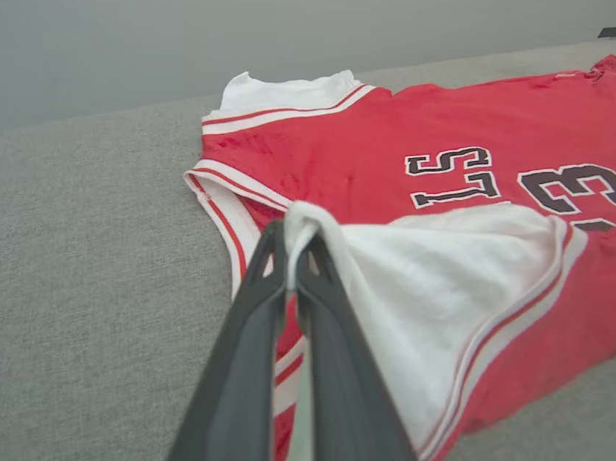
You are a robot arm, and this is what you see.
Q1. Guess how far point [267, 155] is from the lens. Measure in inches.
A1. 10in

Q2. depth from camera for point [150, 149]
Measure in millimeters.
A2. 273mm

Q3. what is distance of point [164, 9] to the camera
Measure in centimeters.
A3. 45cm

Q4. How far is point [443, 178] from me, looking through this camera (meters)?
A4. 0.26m

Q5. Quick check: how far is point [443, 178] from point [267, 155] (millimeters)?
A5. 127mm

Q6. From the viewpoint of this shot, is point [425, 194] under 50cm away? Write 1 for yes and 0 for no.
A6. 1

